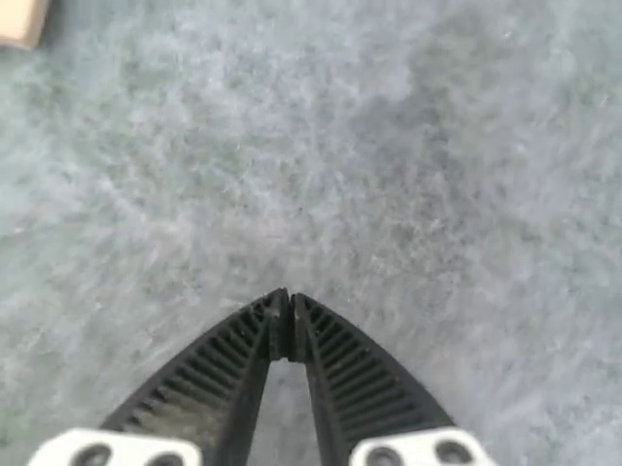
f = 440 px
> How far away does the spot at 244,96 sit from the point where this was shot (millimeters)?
about 130 millimeters
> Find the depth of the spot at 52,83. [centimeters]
about 11.7 centimeters
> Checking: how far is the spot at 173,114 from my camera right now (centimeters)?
about 12.5 centimeters
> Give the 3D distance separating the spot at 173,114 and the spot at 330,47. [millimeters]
about 52 millimeters
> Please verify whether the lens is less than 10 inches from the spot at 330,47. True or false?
true
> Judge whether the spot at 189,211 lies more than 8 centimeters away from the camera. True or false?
true
